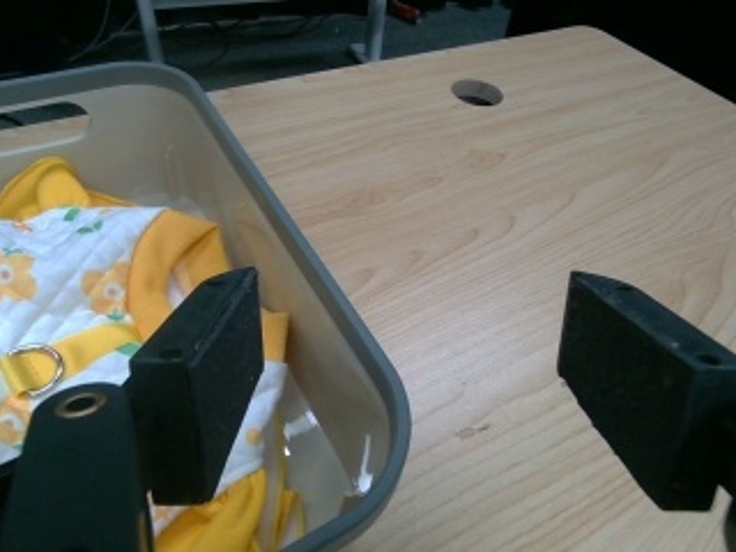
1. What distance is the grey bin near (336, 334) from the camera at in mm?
187 mm.
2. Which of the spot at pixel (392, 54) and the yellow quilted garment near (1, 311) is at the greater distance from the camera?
The spot at pixel (392, 54).
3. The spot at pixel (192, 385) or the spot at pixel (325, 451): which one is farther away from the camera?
The spot at pixel (325, 451).
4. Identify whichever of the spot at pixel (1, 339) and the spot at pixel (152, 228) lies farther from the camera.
The spot at pixel (152, 228).
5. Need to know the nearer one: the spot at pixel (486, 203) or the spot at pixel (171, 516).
The spot at pixel (171, 516).
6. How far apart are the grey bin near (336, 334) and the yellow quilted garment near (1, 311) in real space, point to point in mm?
149 mm.
